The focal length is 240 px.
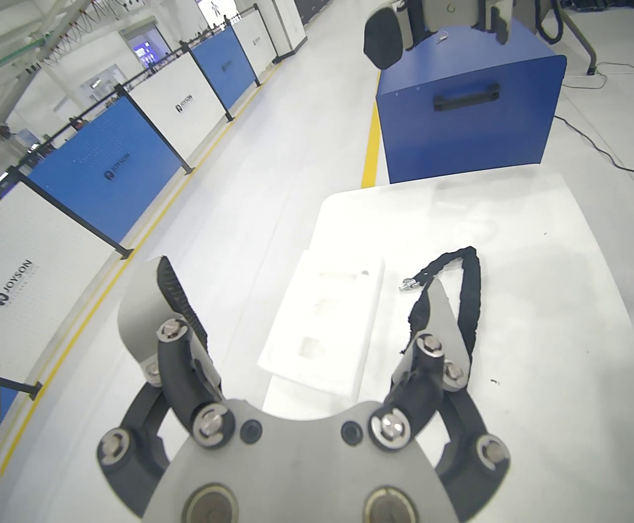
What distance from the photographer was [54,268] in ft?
6.640

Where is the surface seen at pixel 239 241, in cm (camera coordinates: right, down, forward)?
(-50.7, -18.7, 189.7)

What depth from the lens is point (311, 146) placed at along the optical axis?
2321 mm

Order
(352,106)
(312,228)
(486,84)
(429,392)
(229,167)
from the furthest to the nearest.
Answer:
1. (229,167)
2. (352,106)
3. (312,228)
4. (486,84)
5. (429,392)

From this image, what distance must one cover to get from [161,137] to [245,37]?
3.096m

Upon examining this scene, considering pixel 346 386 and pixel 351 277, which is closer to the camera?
pixel 346 386

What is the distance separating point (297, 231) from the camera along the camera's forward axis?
1694 millimetres

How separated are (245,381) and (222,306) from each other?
1.770 feet

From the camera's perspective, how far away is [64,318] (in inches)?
82.63

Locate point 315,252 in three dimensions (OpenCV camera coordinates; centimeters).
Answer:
(3.1, -3.1, 59.8)

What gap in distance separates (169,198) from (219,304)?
2.196 metres

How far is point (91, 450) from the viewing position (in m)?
1.281

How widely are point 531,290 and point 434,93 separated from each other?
49.4cm

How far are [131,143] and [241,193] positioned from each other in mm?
1553

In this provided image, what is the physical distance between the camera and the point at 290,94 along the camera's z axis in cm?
350.4

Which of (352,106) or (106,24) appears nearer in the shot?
(352,106)

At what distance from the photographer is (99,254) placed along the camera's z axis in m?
2.372

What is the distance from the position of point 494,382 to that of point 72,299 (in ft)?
10.170

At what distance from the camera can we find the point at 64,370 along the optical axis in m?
1.836

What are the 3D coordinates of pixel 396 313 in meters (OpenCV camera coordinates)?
(0.184, 0.096, 0.468)

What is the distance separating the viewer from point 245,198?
2.254 m

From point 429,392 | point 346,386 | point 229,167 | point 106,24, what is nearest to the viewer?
point 429,392
